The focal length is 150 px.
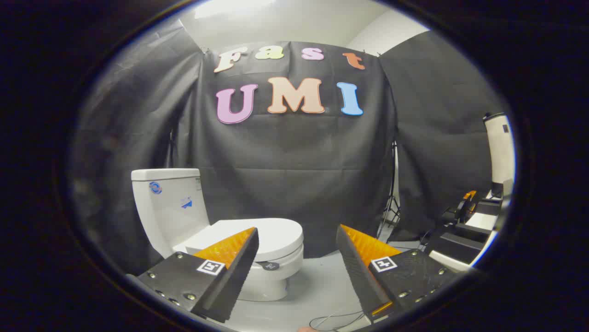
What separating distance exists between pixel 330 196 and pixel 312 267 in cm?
47.8

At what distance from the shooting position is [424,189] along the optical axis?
0.774 metres

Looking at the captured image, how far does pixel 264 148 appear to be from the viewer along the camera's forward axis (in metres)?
0.862

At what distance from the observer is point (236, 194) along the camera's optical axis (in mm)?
856

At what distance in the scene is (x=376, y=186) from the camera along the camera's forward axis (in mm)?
911

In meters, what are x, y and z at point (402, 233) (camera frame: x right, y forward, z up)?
(0.771, 0.837, -0.519)

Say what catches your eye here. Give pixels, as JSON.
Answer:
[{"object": "toilet lid", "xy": [272, 235]}]

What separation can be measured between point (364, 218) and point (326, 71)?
1.253 meters

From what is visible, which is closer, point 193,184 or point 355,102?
point 193,184

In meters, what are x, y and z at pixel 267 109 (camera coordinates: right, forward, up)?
(-0.199, 0.869, 0.453)

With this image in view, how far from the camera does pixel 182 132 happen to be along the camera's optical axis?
798 millimetres

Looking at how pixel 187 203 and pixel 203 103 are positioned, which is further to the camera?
pixel 203 103

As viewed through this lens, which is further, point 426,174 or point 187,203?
point 426,174

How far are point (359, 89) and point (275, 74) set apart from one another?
63.6 cm

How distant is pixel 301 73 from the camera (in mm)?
874

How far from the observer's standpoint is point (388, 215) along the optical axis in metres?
1.019

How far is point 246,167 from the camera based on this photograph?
0.854 metres

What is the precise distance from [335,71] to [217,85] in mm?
912
